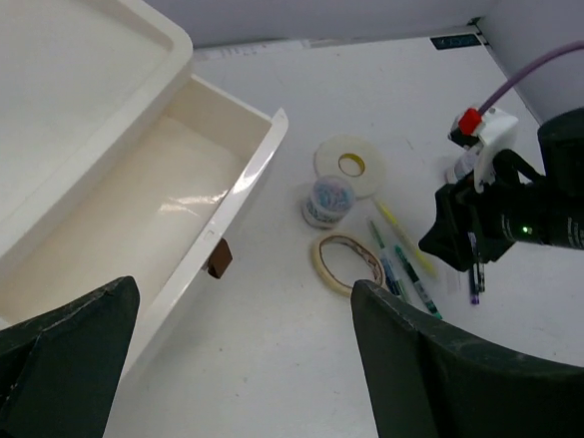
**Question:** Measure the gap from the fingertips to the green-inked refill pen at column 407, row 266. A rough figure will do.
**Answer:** 45 centimetres.

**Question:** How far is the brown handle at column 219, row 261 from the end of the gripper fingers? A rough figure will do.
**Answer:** 15 centimetres.

